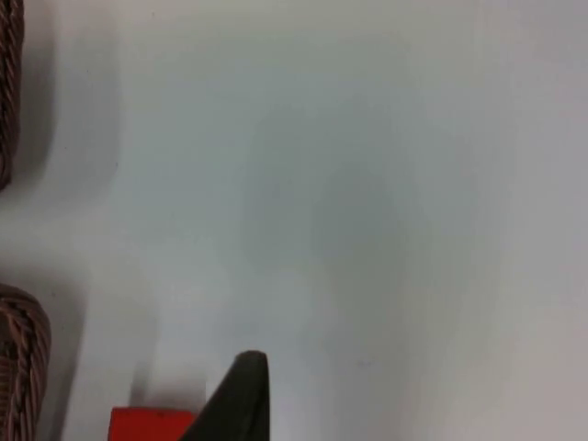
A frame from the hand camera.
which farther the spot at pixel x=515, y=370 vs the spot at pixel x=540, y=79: The spot at pixel x=540, y=79.
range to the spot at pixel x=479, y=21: 45.6 cm.
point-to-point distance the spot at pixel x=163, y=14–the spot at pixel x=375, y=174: 21.9 cm.
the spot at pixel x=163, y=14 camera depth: 46.1 cm.
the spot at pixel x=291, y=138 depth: 42.9 cm.
